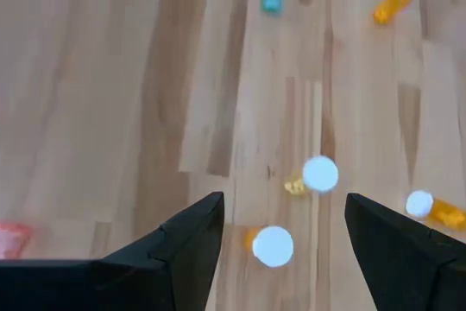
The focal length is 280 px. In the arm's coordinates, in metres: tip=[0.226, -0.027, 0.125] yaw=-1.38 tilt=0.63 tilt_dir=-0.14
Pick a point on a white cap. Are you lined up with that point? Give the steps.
White cap: pixel (273, 242)
Spot straight below the gripper: (240, 217)
Error right in the picture ~ 0.015 m
Error up in the picture ~ -0.017 m
Picture right, in the arm's axes = (cos(yaw), sin(yaw)) = (cos(-1.38), sin(-1.38)) = (0.190, -0.982)
Picture up, in the arm's axes = (-sin(yaw), cos(yaw)) = (0.982, 0.190)
Move = error right * picture right + error up * picture up = 0.015 * (0.190, -0.982) + (-0.017) * (0.982, 0.190) = (-0.014, -0.018) m
New position = tip + move = (0.226, -0.027) + (-0.014, -0.018) = (0.212, -0.045) m
Distance to move = sqrt((-0.014)**2 + (-0.018)**2) = 0.023 m
Lined up (within 0.02 m)? 0.023 >= 0.02, so no
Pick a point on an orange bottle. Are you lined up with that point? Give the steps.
Orange bottle: pixel (380, 14)
Spot straight below the gripper: (240, 217)
Error right in the picture ~ 0.159 m
Error up in the picture ~ 0.231 m
Picture right, in the arm's axes = (cos(yaw), sin(yaw)) = (cos(-1.38), sin(-1.38)) = (0.190, -0.982)
Picture up, in the arm's axes = (-sin(yaw), cos(yaw)) = (0.982, 0.190)
Move = error right * picture right + error up * picture up = 0.159 * (0.190, -0.982) + 0.231 * (0.982, 0.190) = (0.257, -0.112) m
New position = tip + move = (0.226, -0.027) + (0.257, -0.112) = (0.483, -0.139) m
Distance to move = sqrt(0.257**2 + (-0.112)**2) = 0.280 m
Lined up (within 0.02 m)? 0.280 >= 0.02, so no
